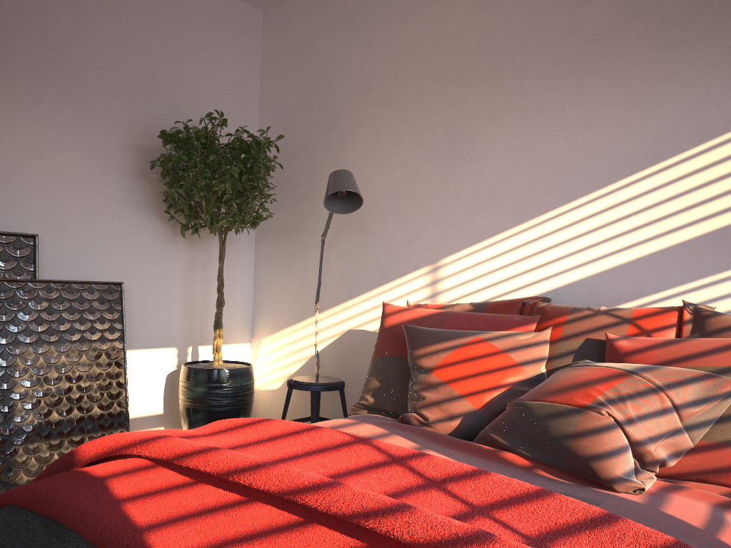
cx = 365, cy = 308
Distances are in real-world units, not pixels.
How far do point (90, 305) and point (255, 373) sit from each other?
135 centimetres

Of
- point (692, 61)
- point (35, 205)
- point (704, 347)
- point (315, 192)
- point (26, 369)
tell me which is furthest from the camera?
point (315, 192)

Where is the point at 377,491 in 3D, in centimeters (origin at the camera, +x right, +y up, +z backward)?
(3, -41, -142)

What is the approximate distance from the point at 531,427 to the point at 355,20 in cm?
287

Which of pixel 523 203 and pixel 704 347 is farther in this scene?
pixel 523 203

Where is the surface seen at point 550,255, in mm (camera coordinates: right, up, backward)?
(889, 254, -3032)

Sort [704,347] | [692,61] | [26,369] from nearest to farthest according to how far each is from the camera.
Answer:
[704,347] < [692,61] < [26,369]

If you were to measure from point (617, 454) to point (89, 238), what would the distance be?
2943mm

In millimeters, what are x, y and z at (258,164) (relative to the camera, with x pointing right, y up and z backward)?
(-595, 805, -3525)

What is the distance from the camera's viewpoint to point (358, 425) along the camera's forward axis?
2.23m

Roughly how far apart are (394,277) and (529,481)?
2.01 metres

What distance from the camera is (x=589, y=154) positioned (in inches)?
115

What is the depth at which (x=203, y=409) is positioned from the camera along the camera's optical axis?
11.7 ft

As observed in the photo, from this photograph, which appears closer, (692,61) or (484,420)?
(484,420)

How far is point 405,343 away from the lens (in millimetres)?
2767

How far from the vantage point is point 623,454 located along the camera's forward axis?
69.1 inches

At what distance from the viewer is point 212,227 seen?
3587 millimetres

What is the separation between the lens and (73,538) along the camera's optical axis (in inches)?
55.0

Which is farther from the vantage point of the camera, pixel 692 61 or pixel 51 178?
pixel 51 178

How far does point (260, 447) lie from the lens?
176 centimetres

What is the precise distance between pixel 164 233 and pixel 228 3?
1601 mm

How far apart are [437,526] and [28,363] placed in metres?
2.67

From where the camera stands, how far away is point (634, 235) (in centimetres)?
279
